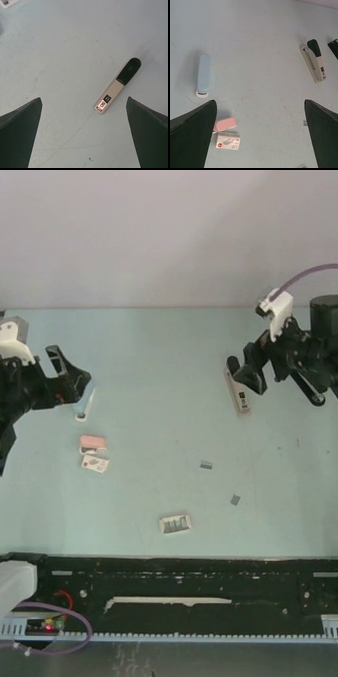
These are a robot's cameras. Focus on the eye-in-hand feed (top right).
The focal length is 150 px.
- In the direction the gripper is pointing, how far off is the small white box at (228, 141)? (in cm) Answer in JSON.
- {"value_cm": 4.2}
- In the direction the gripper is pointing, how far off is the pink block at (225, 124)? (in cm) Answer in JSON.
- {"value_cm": 6.4}
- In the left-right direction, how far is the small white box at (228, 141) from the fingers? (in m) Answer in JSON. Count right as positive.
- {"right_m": -0.077}
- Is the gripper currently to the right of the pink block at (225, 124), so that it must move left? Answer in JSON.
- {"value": true}
